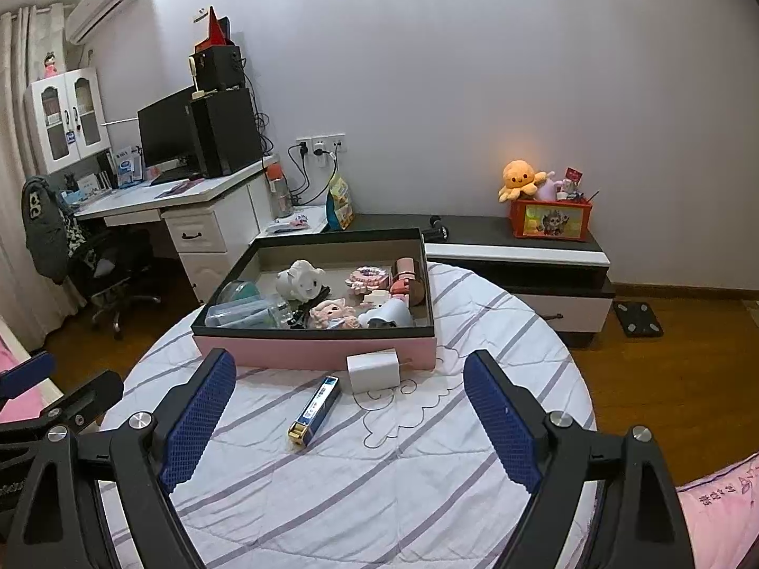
1. Is the white charger block seen at 372,371 narrow enough to grasp if the fingers open to 10 centimeters?
A: Yes
B: No
A: Yes
2. For the slim blue-and-gold bar to reach the small doll, which vertical direction in the image does it need to move?
A: up
B: down
A: up
3. is the white figurine down or up from the slim blue-and-gold bar in the photo? select one
A: down
B: up
B: up
4. Vertically in the frame, which direction is the white figurine from the white charger block seen at 372,371: down or up?
A: down
B: up
B: up
